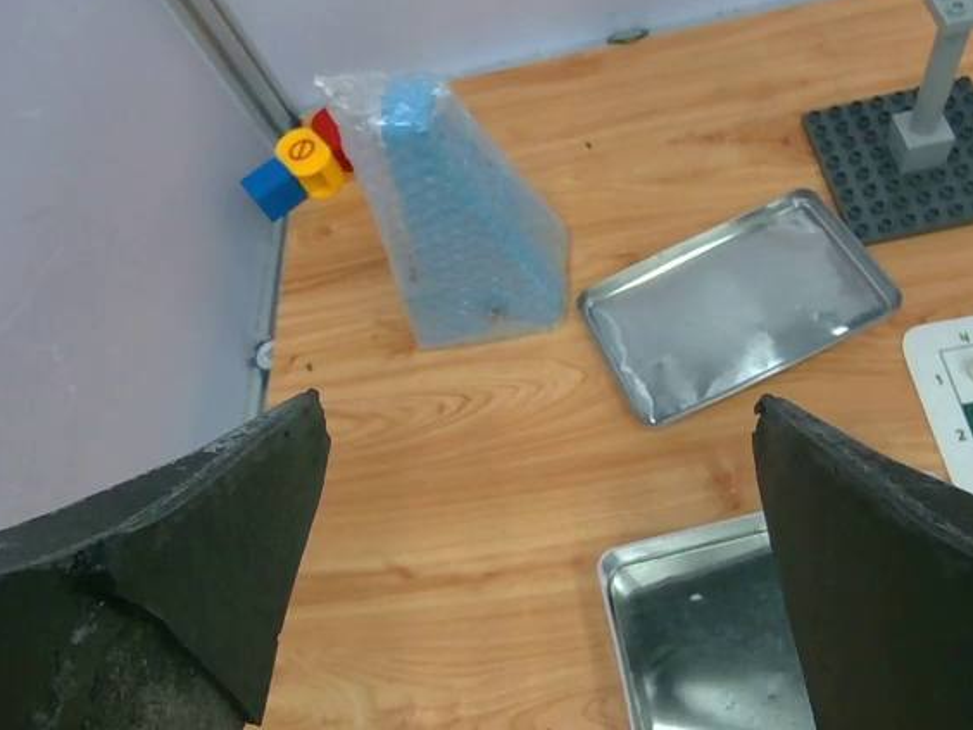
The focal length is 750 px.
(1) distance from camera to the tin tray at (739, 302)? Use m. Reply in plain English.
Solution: The tin tray at (739, 302) sits 0.518 meters from the camera.
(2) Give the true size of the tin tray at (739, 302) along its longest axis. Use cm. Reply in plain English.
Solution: The true length of the tin tray at (739, 302), not its pixel size, is 19.3 centimeters.
